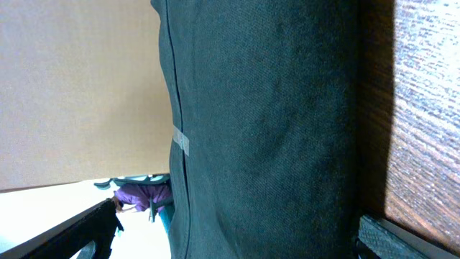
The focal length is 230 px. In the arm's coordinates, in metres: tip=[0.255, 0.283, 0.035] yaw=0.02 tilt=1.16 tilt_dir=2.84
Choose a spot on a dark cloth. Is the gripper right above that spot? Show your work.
Dark cloth: pixel (257, 55)
Spot straight below the gripper: (229, 212)
Offset right in the image ~ 0.016 m
Offset up in the image ~ 0.060 m
Image right, in the arm's axes = (cos(yaw), sin(yaw)) = (cos(0.02), sin(0.02)) = (1.000, 0.020)
Image up, in the arm's axes = (-sin(yaw), cos(yaw)) = (-0.020, 1.000)
Move = offset right * image right + offset up * image up = 0.016 * (1.000, 0.020) + 0.060 * (-0.020, 1.000) = (0.015, 0.060) m
Target = tip + move = (0.255, 0.283) + (0.015, 0.060) = (0.270, 0.343) m
Length of the move = sqrt(0.015**2 + 0.060**2) = 0.062 m
Lined up (within 0.02 m)? 0.062 >= 0.02, so no
